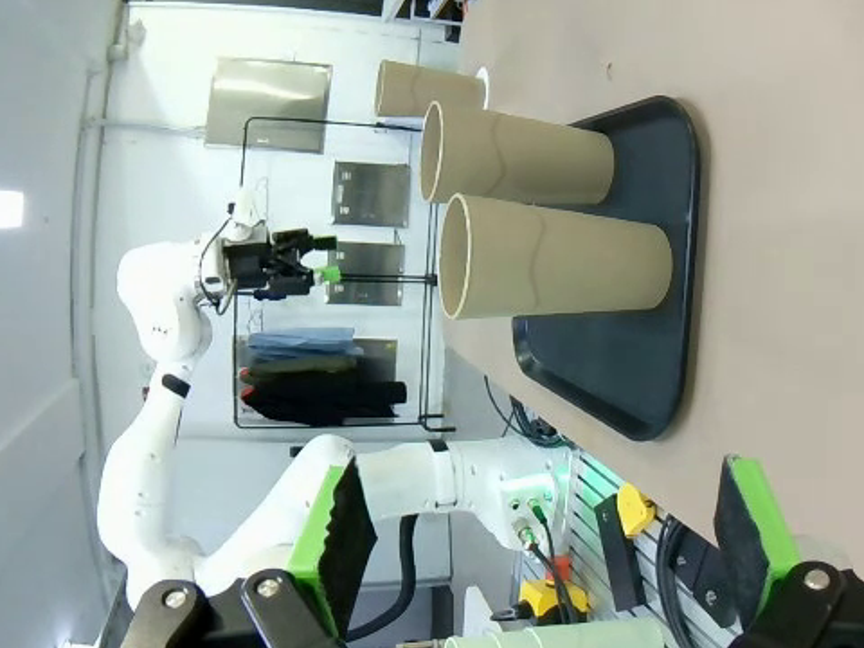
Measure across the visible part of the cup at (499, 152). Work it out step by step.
Real span ≈ 16.6 cm
Endpoints: (422, 150), (613, 156)
Span in the image = sqrt((613 - 422)^2 + (156 - 150)^2) = 191 px
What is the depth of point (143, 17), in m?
3.648
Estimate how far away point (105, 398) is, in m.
3.693
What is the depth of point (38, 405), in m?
2.885
